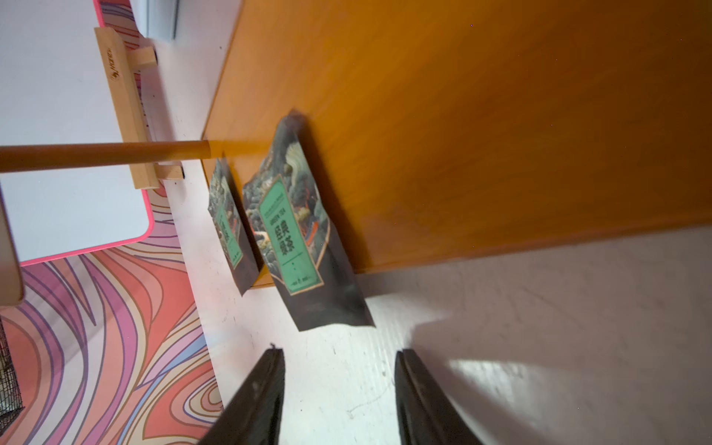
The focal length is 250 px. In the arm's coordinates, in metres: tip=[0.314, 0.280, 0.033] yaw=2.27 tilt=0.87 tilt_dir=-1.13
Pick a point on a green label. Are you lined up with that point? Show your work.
Green label: pixel (300, 275)
Spot straight below the gripper: (384, 336)
Offset right in the picture ≈ -0.042 m
Offset up in the picture ≈ 0.017 m
Picture right, in the arm's axes = (cos(yaw), sin(yaw)) = (cos(2.27), sin(2.27)) = (-0.644, 0.765)
Picture up, in the arm's axes = (-sin(yaw), cos(yaw)) = (-0.765, -0.644)
Move = offset right * picture right + offset up * picture up = -0.042 * (-0.644, 0.765) + 0.017 * (-0.765, -0.644) = (0.014, -0.043) m
Goal = tip + move = (0.314, 0.280) + (0.014, -0.043) = (0.328, 0.237) m
Length of the move = sqrt(0.014^2 + (-0.043)^2) = 0.045 m
Lined up (within 0.02 m)? 0.045 >= 0.02, so no
